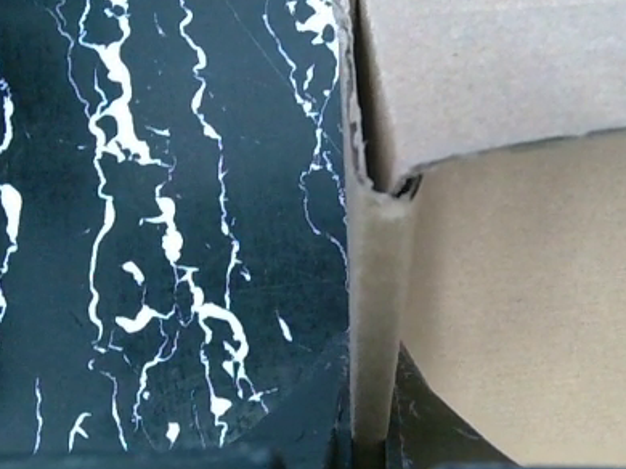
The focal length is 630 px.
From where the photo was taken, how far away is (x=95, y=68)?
299 mm

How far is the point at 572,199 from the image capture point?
0.132 m

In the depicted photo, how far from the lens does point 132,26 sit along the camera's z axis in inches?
11.87

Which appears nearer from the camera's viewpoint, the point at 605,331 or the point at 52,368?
the point at 605,331

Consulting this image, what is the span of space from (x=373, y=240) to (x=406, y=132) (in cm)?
1.2

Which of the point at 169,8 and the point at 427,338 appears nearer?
the point at 427,338

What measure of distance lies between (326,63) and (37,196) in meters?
0.138

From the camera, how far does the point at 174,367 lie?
0.256 m

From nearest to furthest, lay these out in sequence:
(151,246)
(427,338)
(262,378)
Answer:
(427,338)
(262,378)
(151,246)

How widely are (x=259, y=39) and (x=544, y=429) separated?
206 millimetres

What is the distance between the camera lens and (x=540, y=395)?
16.9 centimetres

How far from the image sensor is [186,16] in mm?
298

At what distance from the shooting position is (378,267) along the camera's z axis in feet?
0.224

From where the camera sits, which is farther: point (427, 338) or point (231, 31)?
point (231, 31)

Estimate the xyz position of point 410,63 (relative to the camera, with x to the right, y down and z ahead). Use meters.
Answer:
(0.012, -0.021, 0.077)

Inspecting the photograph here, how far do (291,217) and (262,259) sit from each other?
0.021 metres

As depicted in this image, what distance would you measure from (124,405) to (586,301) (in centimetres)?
18.6

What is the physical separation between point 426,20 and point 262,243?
18.6cm

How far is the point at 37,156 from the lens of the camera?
11.47 inches

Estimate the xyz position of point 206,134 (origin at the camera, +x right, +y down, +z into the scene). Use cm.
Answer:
(-4.5, -4.3, 28.1)

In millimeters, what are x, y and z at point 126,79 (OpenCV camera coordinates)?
(-83, -69, 295)

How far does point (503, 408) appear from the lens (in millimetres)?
173

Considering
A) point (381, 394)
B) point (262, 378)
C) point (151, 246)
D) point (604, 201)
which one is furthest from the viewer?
point (151, 246)
